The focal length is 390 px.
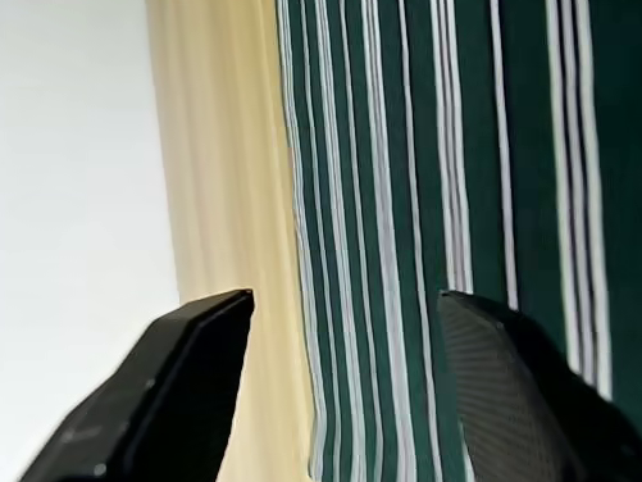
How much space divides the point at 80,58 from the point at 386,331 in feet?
1.814

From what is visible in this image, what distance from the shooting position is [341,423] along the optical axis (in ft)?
0.724

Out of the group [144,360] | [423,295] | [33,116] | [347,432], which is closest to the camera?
[144,360]

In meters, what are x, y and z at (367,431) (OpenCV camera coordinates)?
(0.024, 0.101, 0.201)

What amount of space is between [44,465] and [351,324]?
6.49 inches

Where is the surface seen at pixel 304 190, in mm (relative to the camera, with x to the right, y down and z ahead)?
(-10, -31, 239)

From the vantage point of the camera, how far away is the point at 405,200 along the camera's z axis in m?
0.166

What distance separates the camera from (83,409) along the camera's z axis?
57mm

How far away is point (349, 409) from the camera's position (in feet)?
0.701

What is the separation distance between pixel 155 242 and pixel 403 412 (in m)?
0.486

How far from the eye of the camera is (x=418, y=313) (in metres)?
0.165

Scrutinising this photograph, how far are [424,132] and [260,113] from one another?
16.5 centimetres

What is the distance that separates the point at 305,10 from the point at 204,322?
206 millimetres

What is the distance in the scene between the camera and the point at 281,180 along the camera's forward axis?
26.6cm

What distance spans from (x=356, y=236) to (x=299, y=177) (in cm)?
6.6

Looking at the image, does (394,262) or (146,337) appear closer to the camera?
(146,337)

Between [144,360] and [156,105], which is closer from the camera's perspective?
[144,360]

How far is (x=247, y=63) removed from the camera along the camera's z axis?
0.297 metres

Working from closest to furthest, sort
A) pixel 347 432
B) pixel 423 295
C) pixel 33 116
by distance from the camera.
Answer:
pixel 423 295 → pixel 347 432 → pixel 33 116

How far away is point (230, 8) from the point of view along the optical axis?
12.65 inches

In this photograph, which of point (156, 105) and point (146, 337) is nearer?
point (146, 337)

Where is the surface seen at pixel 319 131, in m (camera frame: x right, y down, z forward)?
(-0.001, -0.061, 0.219)

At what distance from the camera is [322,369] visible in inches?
9.27
